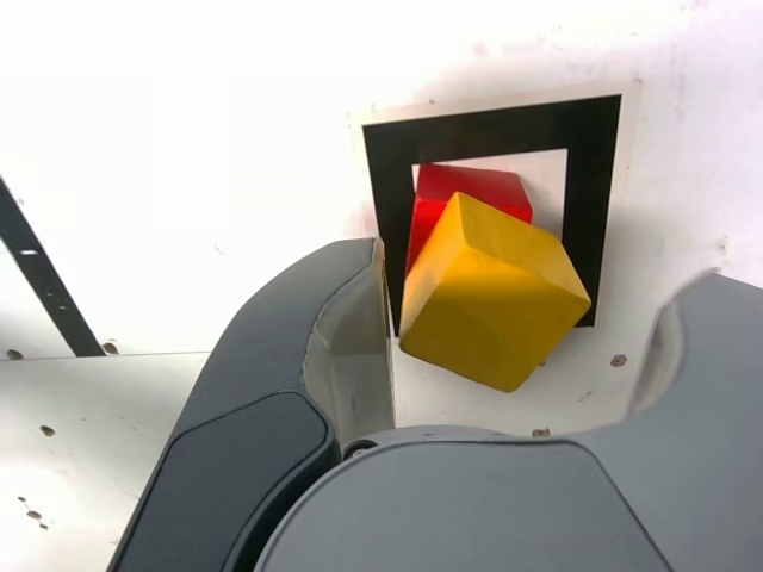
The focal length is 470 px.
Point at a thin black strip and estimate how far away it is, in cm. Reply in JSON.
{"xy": [19, 238], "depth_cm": 23.0}
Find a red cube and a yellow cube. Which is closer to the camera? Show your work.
Red cube: pixel (498, 190), depth ~ 17.1 cm
Yellow cube: pixel (494, 294), depth ~ 12.7 cm
Comparison: 12.7 < 17.1
Answer: yellow cube
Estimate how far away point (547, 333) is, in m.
0.13
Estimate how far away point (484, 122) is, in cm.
18.0
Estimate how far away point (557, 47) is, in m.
0.16
